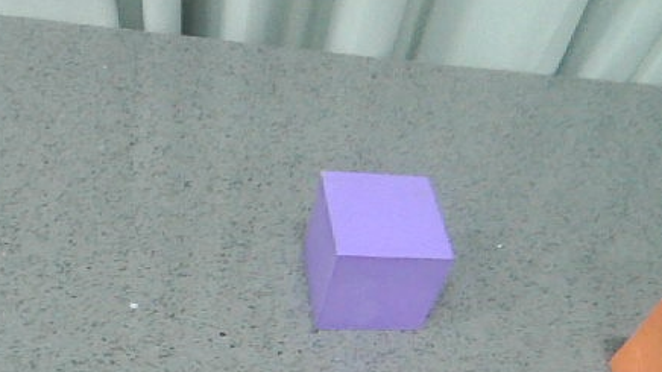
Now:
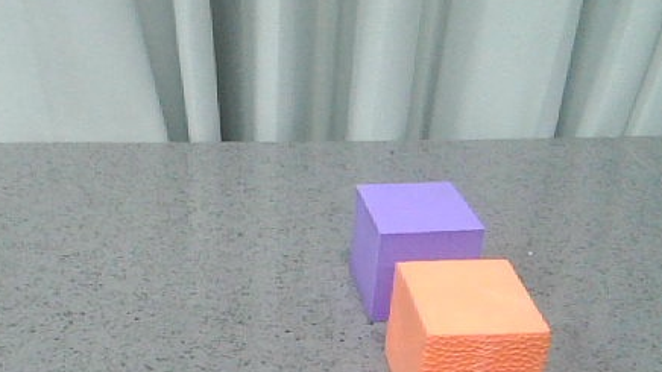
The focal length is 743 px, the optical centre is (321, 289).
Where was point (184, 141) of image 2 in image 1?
[136, 30]
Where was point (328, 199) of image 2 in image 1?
[292, 142]
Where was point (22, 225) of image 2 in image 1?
out of view
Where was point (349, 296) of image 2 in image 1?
[296, 290]
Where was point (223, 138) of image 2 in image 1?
[184, 31]
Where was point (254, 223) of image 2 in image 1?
[203, 169]
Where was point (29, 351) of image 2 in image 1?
out of view
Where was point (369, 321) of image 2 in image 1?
[314, 328]
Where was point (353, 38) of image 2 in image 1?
out of view
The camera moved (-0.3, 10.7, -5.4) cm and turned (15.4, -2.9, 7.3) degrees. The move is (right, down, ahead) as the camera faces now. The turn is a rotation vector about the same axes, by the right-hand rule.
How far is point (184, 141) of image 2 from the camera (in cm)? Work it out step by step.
In image 1: (136, 30)
Lens distortion: small
With the camera's turn undone = (136, 30) rotated by (-15.4, 2.9, -7.3) degrees = (167, 262)
Shift in y = 262 − 141 = 121 px
Pixels from centre = 262 − 289 = -27 px
Depth = (focal length × move down − pixels from centre × move ahead) / shift = (743 × 10.7 − (-27) × (-5.4)) / 121 = (7950.1 − 145.8) / 121 = 7804.3 / 121 = 64.5 cm
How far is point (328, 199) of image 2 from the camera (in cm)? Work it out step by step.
In image 1: (292, 142)
Lens distortion: small
With the camera's turn undone = (292, 142) rotated by (-15.4, 2.9, -7.3) degrees = (324, 346)
Shift in y = 346 − 199 = 147 px
Pixels from centre = 346 − 289 = 57 px
Depth = (focal length × move down − pixels from centre × move ahead) / shift = (743 × 10.7 − 57 × (-5.4)) / 147 = (7950.1 − (-307.8)) / 147 = 8257.9 / 147 = 56.2 cm
